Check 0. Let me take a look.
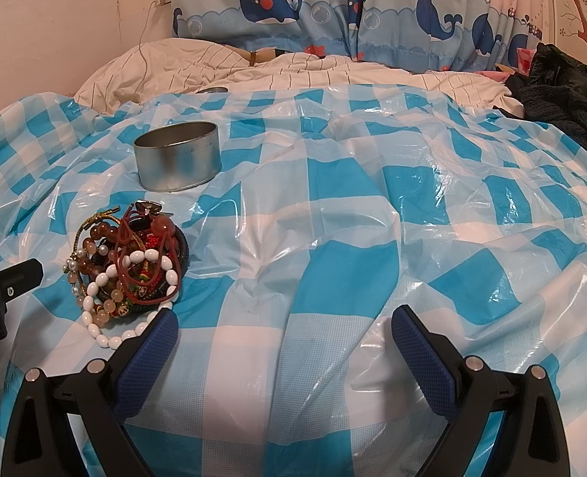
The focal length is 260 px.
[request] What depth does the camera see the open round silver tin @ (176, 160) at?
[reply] approx. 23.1 centimeters
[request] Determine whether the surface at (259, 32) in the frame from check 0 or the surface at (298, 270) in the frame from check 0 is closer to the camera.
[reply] the surface at (298, 270) in the frame from check 0
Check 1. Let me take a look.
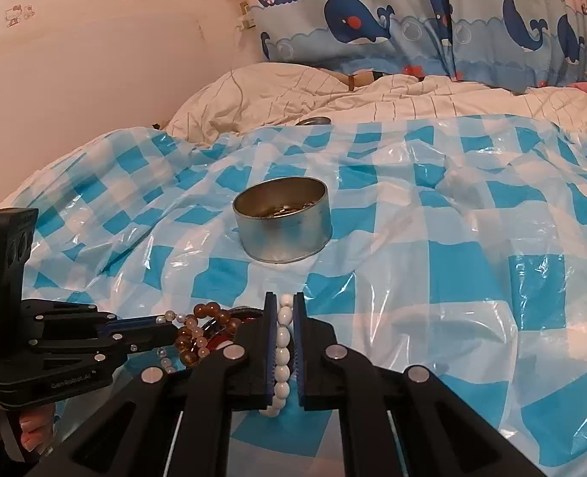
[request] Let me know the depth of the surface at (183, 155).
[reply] approx. 56.8 centimeters
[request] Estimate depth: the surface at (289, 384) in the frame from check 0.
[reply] approx. 9.2 centimeters
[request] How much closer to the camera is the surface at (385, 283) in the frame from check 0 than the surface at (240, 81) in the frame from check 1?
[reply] 70.7 centimeters
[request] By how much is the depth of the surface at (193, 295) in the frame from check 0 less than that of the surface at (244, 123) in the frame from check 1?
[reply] 64.1 centimeters
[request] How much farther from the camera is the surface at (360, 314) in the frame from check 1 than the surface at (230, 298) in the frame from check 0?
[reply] 3.0 centimeters
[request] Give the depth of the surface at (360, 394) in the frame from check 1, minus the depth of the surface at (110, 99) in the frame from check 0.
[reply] -50.6 centimeters
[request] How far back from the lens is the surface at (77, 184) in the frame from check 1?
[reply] approx. 35.9 centimeters
